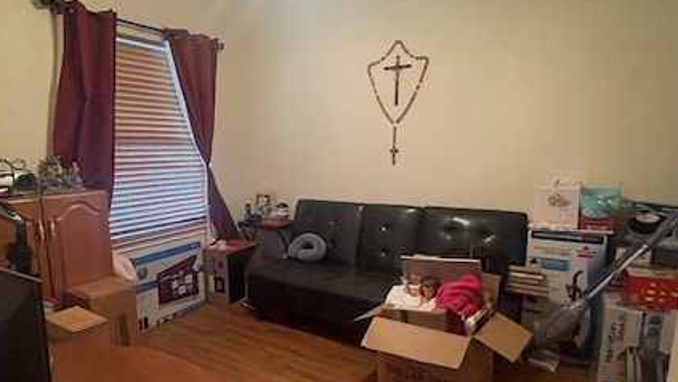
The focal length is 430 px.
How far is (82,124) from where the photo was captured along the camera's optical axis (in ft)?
8.58

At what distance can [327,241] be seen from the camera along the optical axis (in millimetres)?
3389

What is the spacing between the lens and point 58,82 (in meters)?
2.55

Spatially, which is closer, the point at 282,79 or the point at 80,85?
the point at 80,85

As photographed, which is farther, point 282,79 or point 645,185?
point 282,79

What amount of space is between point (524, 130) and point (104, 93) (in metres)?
2.75

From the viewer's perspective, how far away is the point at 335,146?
360 cm

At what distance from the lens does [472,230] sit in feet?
9.78

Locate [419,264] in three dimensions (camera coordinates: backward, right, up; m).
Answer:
(-2.29, 0.41, -0.39)

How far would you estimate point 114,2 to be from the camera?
9.44 feet

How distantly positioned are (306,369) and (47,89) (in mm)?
2365

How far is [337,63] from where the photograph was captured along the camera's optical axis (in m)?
3.54

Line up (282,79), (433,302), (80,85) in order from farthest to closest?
(282,79)
(80,85)
(433,302)

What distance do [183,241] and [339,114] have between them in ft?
5.46

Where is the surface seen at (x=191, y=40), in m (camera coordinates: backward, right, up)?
(-3.36, -1.19, 1.18)

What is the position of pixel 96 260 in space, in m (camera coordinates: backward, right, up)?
(-2.44, -1.50, -0.43)

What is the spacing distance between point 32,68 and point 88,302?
1.46m

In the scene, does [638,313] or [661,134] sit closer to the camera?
[638,313]

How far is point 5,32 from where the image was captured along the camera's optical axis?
2297 millimetres

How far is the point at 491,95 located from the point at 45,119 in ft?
9.49

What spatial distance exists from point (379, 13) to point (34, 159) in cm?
259

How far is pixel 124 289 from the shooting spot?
239 cm

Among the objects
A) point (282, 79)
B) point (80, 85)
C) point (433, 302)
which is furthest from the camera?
point (282, 79)
